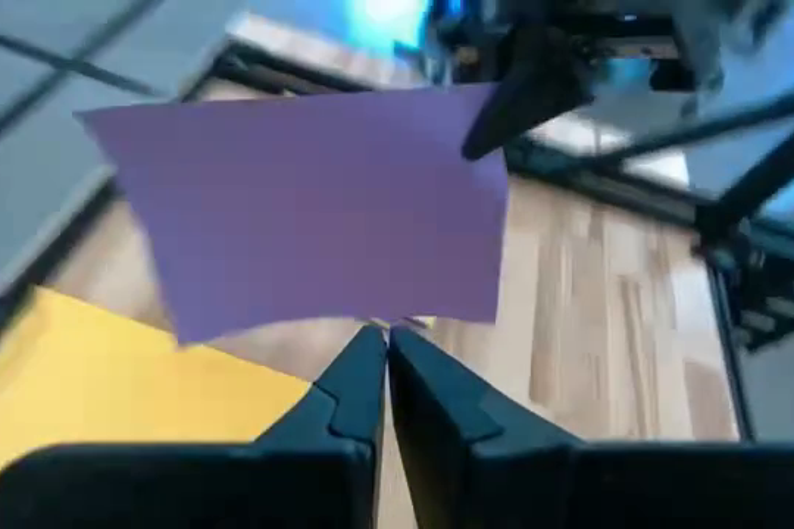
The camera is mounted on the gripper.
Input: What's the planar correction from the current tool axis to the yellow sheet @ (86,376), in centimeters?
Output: left 24.7, down 18.2
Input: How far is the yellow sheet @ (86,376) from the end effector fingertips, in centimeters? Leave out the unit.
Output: 41.0
